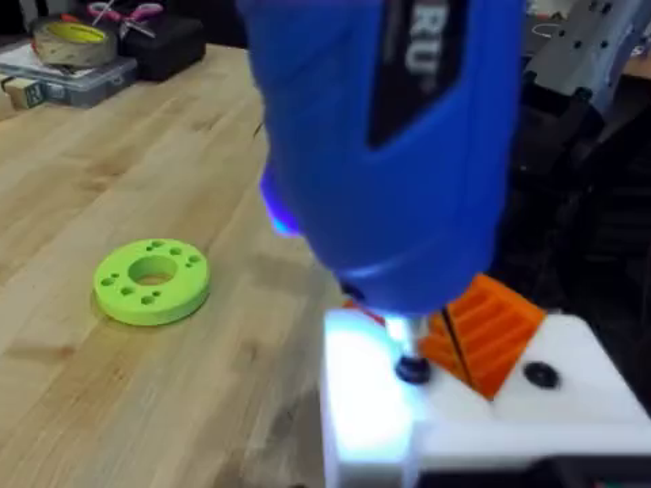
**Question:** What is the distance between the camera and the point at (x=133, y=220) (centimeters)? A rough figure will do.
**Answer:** The depth is 47 centimeters.

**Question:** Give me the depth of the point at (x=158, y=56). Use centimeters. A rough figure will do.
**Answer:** About 73 centimeters.

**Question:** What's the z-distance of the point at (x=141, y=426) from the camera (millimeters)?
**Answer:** Its depth is about 298 millimeters.

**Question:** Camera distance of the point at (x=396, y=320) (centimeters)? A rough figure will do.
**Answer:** Estimated at 11 centimeters.

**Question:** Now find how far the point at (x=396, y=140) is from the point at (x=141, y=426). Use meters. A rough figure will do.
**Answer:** ~0.27 meters

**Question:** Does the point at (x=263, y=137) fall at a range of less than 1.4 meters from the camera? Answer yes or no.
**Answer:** Yes

